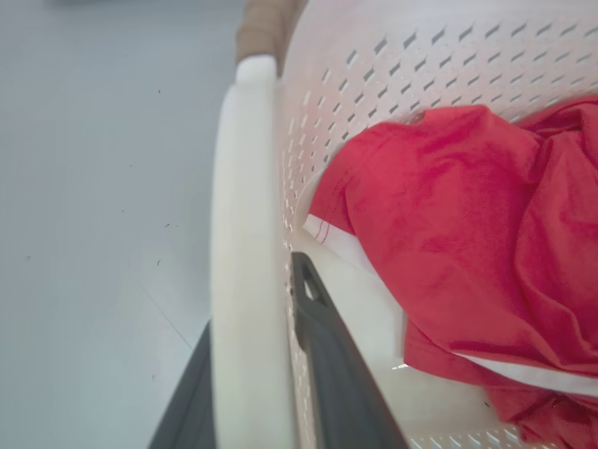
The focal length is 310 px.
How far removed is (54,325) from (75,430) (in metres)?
0.07

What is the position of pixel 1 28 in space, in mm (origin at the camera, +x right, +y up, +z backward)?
(-224, 148, -199)

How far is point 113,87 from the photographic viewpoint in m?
0.20

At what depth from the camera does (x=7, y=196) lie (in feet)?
0.63

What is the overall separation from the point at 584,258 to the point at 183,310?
226 mm

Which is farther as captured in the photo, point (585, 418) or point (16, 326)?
point (16, 326)

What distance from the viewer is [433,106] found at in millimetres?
171

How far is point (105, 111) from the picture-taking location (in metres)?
0.20

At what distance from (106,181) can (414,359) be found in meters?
0.23

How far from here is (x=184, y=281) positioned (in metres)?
0.20

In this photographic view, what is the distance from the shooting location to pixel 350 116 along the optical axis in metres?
0.16

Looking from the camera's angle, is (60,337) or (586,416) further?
(60,337)

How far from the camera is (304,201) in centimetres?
19.5

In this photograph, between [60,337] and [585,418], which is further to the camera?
[60,337]

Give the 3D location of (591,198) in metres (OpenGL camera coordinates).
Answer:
(0.147, 0.013, -0.155)

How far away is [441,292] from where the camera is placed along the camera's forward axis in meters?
0.18

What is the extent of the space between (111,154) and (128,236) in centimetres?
5.8

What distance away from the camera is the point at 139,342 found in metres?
0.19

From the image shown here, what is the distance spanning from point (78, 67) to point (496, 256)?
0.30 metres

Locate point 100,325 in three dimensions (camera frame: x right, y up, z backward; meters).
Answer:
(-0.130, -0.066, -0.190)

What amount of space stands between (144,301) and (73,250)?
0.06 metres
